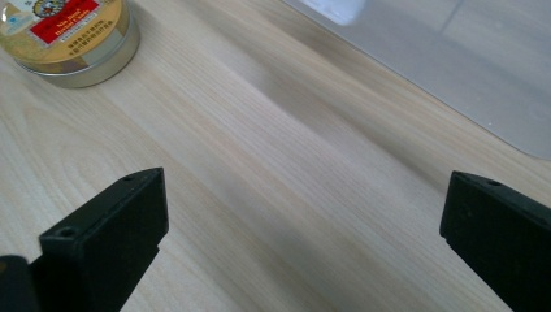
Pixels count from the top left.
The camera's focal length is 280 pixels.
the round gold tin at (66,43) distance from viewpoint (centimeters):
15.3
